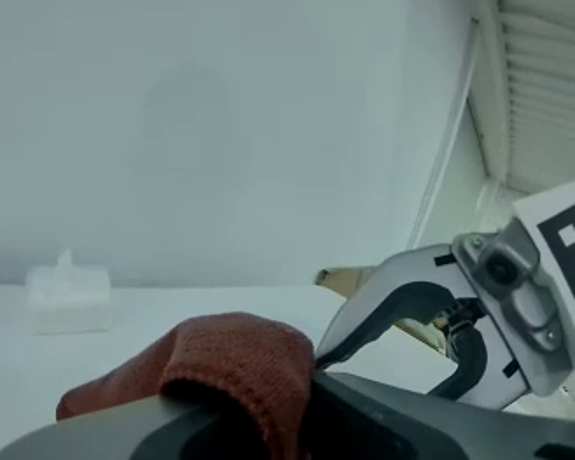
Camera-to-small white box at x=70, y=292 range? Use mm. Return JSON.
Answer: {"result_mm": 246}
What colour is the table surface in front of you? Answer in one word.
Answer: White
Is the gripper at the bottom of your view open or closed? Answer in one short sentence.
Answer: The gripper is closed on the fabric.
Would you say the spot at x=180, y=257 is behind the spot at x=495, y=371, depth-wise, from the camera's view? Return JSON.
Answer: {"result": true}
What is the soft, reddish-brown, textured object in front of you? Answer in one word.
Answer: Cloth
